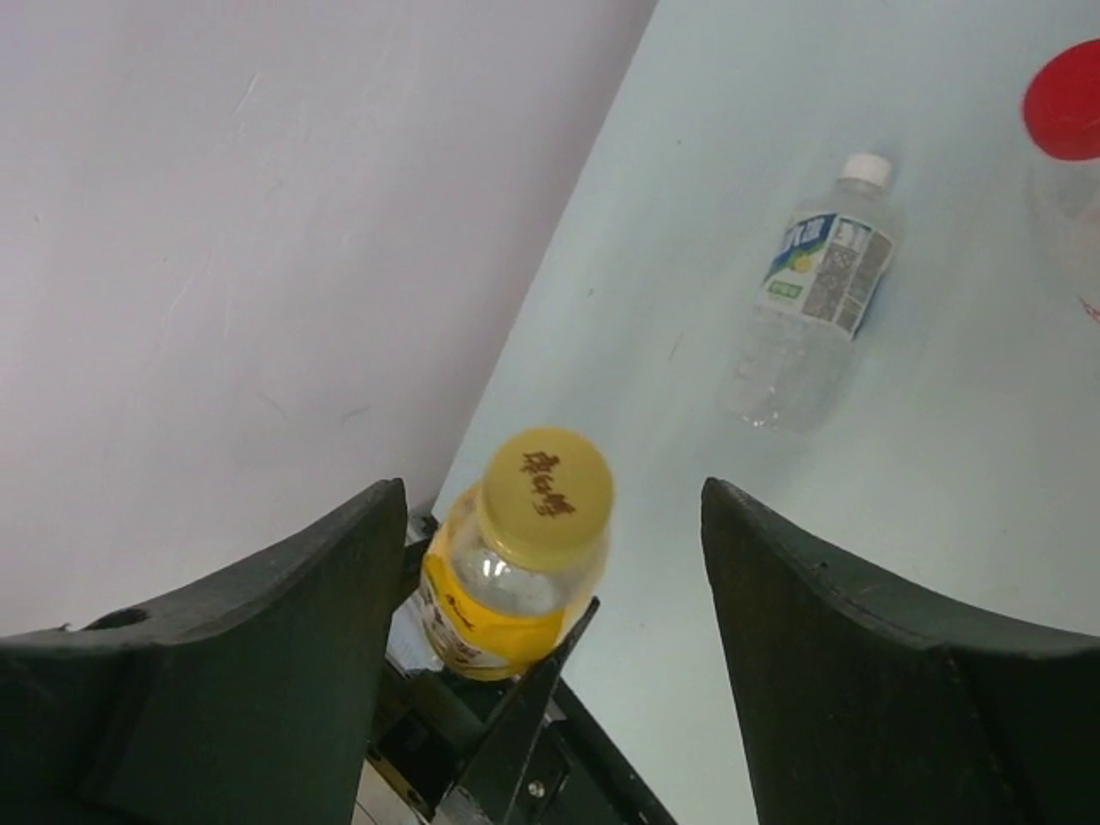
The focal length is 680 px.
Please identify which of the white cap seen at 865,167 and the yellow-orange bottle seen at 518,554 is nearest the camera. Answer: The yellow-orange bottle
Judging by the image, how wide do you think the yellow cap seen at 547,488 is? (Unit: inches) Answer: 1.1 in
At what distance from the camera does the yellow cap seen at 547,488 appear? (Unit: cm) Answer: 15.0 cm
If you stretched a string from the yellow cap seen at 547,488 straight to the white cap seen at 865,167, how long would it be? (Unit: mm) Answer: 409 mm
